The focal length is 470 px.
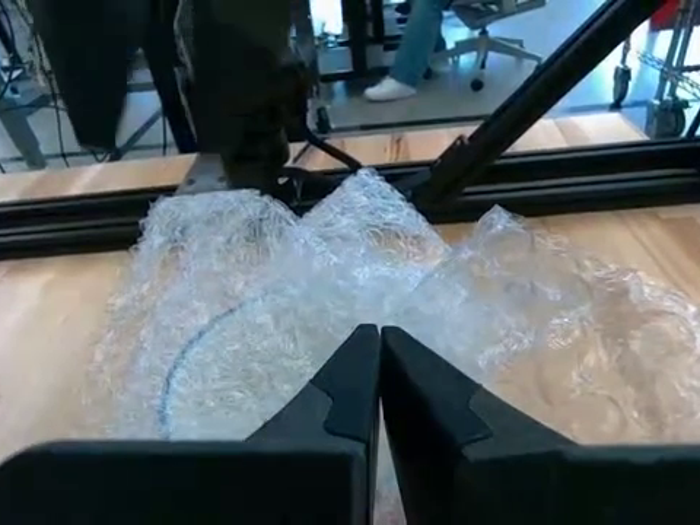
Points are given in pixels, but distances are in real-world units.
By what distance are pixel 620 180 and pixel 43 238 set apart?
0.481 meters

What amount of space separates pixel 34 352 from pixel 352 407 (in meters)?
0.322

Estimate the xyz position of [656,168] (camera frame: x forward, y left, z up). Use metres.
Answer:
(0.395, -0.255, 0.078)

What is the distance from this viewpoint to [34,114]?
6.942ft

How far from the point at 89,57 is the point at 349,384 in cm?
17.1

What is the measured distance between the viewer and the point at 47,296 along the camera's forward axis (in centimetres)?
35.5

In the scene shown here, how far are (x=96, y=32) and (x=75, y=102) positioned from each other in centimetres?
2.8

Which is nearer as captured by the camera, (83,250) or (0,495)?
(0,495)

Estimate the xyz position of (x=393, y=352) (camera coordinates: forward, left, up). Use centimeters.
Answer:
(8.8, -0.8, -1.7)

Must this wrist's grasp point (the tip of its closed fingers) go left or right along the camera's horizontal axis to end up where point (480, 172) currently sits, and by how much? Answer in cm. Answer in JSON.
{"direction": "right", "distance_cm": 9.4}

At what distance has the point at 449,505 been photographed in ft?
0.201

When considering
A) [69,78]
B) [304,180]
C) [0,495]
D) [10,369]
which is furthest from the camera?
[304,180]

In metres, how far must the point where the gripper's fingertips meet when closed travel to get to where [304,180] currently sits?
0.320

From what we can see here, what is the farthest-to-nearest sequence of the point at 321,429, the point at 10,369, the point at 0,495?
the point at 10,369, the point at 321,429, the point at 0,495

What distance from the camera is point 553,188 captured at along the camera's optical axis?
381mm

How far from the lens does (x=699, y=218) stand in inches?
13.88

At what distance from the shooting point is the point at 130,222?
0.409 metres

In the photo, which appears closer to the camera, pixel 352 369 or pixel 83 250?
pixel 352 369

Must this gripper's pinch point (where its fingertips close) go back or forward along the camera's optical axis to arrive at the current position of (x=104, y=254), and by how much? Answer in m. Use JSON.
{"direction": "forward", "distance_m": 0.285}

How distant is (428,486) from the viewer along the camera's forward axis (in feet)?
0.228

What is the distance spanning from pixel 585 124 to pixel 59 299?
20.25 inches

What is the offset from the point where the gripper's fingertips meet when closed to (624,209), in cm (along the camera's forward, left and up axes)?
(26.1, -20.7, 6.1)

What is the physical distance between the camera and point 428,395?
7.0 cm

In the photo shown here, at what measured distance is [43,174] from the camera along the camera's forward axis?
54.7 centimetres

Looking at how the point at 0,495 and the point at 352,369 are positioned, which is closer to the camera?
the point at 0,495

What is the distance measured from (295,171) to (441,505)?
363 millimetres

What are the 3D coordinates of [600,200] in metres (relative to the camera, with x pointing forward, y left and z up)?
(0.369, -0.194, 0.048)
